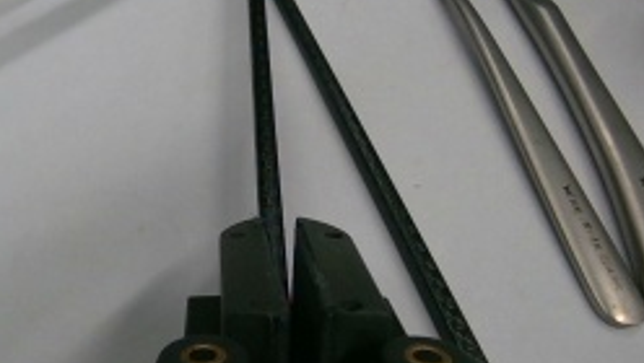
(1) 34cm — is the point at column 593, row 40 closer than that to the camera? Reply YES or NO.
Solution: YES
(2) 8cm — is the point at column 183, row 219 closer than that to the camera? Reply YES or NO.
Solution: NO
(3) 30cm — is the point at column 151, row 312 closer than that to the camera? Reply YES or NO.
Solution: YES
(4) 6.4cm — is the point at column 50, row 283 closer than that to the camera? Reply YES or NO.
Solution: NO
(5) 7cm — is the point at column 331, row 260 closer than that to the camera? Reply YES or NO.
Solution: NO
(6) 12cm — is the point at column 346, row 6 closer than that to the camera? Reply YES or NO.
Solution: NO
